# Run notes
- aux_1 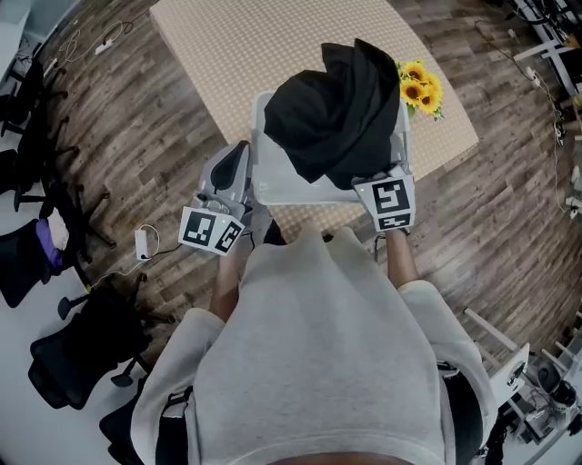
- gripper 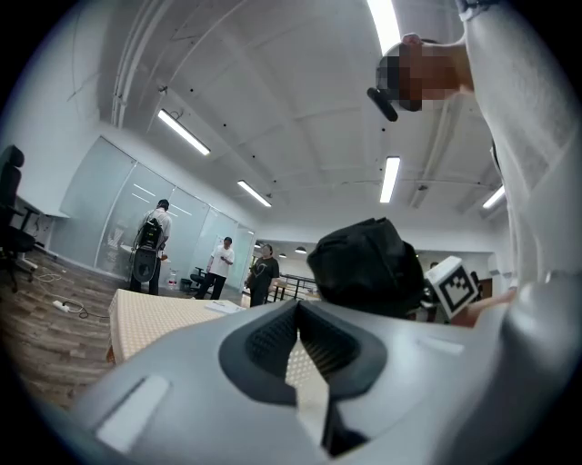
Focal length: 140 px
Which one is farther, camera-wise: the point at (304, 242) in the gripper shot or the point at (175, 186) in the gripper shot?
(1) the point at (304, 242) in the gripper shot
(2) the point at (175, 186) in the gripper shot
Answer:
(1) the point at (304, 242) in the gripper shot
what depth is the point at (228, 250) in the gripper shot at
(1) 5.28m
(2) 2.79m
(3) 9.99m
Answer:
(2) 2.79m
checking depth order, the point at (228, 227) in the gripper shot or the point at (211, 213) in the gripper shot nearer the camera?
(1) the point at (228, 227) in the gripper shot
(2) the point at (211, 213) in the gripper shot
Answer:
(2) the point at (211, 213) in the gripper shot
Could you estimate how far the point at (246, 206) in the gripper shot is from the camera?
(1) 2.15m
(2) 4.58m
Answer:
(2) 4.58m
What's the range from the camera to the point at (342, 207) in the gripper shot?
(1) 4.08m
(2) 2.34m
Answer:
(1) 4.08m
